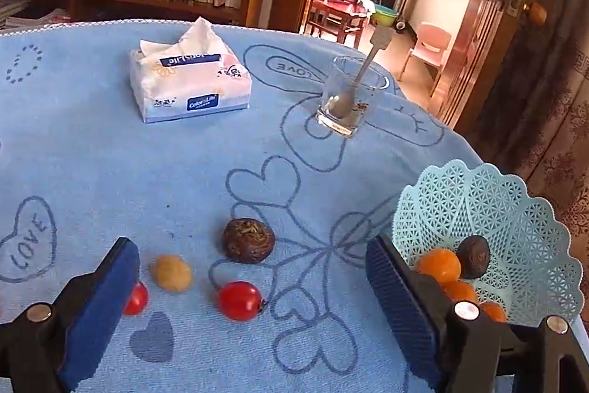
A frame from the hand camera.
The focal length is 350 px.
Can I get the width of the small brown-yellow fruit at pixel column 172, row 273 in m?
Close to 0.030 meters.
Estimate the camera's range to the dark brown round fruit at pixel column 248, row 239. Use m.
The dark brown round fruit at pixel column 248, row 239 sits about 0.251 meters away.
What's the grasp width for the dark brown round fruit at pixel column 248, row 239 in m?
It measures about 0.039 meters.
Work out whether the mint lattice basket or the small brown-yellow fruit at pixel column 172, row 273 is the more distant one.
Looks like the mint lattice basket.
From this vantage point, how far off is the orange at pixel column 440, row 263 in m?
I'd estimate 0.243 meters.
Using depth, how far is the orange at pixel column 440, row 263 from the small brown-yellow fruit at pixel column 172, row 273 in m?
Best guess: 0.208 meters.
